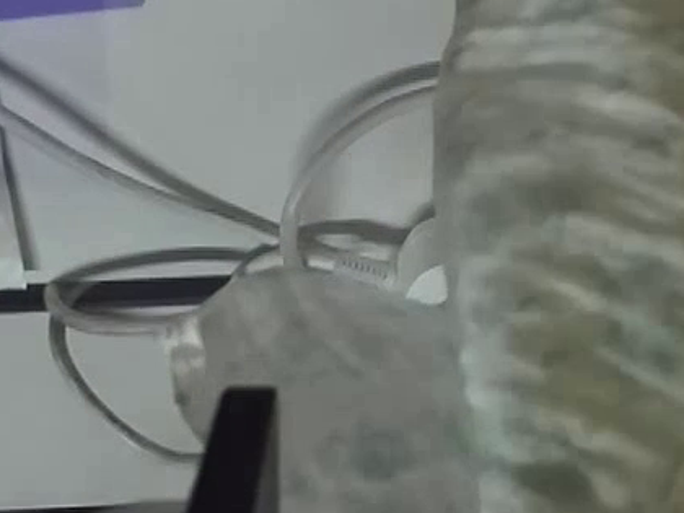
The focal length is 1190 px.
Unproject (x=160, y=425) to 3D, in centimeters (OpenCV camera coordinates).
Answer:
(-10.2, 9.6, 67.4)

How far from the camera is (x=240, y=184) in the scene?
58.9cm

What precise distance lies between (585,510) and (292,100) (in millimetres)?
398

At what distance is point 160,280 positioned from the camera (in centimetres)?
61.7

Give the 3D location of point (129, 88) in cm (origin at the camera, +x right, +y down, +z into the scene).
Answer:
(-9.7, -7.7, 55.4)

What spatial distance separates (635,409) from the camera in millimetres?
195

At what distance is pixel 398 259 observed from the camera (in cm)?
60.8

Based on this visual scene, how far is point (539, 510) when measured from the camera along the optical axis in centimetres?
18.8

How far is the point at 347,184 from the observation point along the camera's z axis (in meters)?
0.59

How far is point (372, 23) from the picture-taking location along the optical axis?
1.779 feet

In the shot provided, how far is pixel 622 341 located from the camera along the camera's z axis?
0.664 feet

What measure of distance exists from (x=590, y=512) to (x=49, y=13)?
0.41 m

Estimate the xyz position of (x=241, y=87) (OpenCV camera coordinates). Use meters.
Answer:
(-0.046, -0.078, 0.557)

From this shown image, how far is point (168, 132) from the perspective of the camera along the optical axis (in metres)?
0.57

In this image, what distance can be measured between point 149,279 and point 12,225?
0.238 feet
